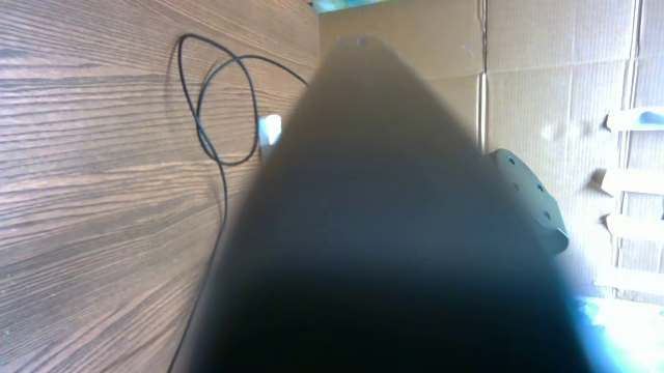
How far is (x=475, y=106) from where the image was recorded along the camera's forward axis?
34.75 inches

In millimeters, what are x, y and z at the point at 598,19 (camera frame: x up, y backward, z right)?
(387, -767, 610)

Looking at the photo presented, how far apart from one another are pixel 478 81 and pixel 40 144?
2.917ft

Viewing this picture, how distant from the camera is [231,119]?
23.74 inches

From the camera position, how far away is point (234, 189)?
1.998 feet

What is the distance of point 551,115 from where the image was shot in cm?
83.0

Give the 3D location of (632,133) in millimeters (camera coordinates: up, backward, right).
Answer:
(127, -782, 702)

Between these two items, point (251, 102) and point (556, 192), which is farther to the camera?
point (556, 192)

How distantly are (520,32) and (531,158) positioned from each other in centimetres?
31.2

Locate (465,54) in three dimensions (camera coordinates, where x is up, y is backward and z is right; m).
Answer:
(0.344, -0.868, 0.343)

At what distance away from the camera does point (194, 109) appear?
0.52m

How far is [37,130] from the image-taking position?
0.32 metres

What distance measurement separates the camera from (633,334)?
86.1 cm

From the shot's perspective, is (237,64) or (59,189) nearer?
(59,189)

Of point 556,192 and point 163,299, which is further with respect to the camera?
point 556,192

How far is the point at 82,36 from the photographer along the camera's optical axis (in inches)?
14.22

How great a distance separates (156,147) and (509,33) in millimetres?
840

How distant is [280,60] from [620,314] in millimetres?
1065

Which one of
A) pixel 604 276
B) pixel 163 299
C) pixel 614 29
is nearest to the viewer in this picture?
pixel 163 299

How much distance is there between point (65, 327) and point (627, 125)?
1.10 m

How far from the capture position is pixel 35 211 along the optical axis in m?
0.32

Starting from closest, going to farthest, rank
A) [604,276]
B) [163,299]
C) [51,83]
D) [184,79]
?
[51,83]
[163,299]
[184,79]
[604,276]

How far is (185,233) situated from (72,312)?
0.17m
